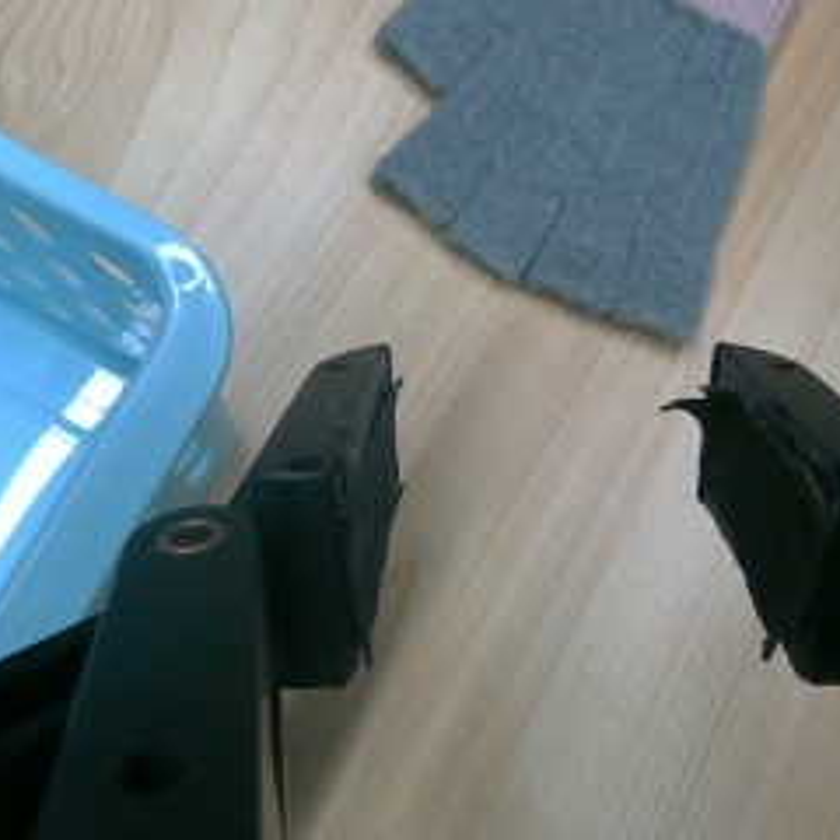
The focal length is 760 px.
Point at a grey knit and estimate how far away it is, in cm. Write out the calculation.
Location: (568, 166)
Opposite edges: (451, 94), (732, 191)
Size in the image = sqrt((732 - 451)^2 + (191 - 94)^2) = 297 px
Actual size ≈ 8.5 cm
Distance from the camera = focal length * actual size / size in the image = 760 * 8.5 / 297 = 21.8 cm
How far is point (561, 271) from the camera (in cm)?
20.4
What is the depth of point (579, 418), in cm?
19.7
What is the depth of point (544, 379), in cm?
19.8
